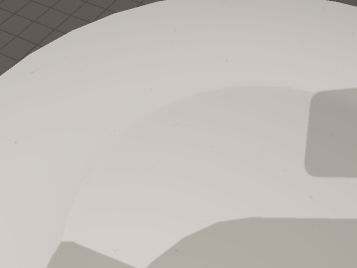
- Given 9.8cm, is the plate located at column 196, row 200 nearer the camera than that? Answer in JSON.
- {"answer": false}
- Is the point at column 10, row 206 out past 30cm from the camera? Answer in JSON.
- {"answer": false}
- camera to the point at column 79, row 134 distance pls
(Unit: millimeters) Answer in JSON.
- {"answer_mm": 150}
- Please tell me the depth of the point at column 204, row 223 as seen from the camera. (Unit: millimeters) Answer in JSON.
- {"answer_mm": 133}
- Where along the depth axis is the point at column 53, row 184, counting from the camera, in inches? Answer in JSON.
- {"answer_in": 5.4}
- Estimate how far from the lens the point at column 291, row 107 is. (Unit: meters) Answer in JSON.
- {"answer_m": 0.166}
